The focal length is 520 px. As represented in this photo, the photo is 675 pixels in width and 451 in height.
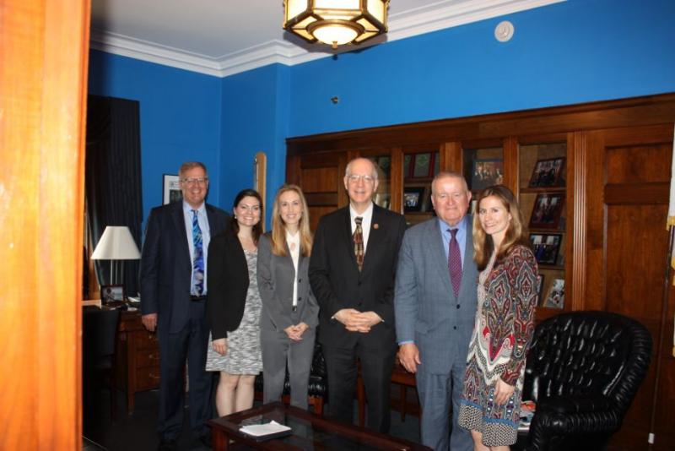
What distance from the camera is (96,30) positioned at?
4.93 metres

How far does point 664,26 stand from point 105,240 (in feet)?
14.8

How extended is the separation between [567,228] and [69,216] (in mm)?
3635

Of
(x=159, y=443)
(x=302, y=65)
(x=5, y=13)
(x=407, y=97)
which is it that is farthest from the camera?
(x=302, y=65)

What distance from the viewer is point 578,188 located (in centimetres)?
358

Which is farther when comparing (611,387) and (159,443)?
(159,443)

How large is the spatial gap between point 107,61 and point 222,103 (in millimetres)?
1322

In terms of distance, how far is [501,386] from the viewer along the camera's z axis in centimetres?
229

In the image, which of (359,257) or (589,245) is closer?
(359,257)

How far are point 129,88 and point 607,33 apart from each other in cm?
434

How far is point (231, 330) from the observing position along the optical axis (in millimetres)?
3234

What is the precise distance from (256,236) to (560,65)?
249cm

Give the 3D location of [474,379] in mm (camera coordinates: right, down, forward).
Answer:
(645, 724, 2445)

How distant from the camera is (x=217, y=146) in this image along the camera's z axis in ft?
20.0

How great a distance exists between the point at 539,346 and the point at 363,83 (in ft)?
9.59

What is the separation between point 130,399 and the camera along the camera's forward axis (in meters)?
4.35

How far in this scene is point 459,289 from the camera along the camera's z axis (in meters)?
2.70

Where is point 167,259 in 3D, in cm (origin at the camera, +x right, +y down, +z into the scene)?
(-112, 22, 341)

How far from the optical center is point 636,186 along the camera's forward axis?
3361 mm

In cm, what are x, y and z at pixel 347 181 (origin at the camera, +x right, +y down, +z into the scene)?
(6, -26, 304)

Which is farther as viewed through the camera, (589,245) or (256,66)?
(256,66)

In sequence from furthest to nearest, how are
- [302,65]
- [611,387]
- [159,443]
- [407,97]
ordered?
[302,65] → [407,97] → [159,443] → [611,387]

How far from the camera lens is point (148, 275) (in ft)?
11.2
